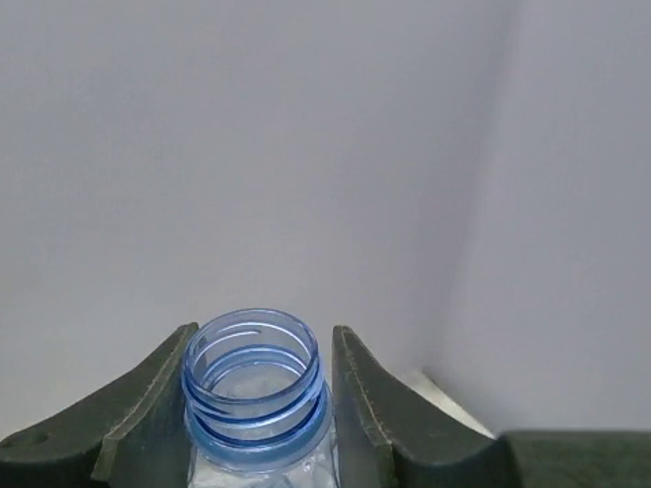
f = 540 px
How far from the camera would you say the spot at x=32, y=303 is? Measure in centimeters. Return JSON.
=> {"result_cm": 58.7}
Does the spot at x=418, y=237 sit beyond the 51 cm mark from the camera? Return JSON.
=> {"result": true}
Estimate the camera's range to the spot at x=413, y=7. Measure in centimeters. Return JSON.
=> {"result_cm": 68.1}
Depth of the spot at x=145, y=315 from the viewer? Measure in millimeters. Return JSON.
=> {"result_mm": 668}
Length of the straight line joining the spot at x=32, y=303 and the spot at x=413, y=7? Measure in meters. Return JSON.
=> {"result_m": 0.576}
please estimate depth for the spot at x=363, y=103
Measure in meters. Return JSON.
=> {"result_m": 0.705}
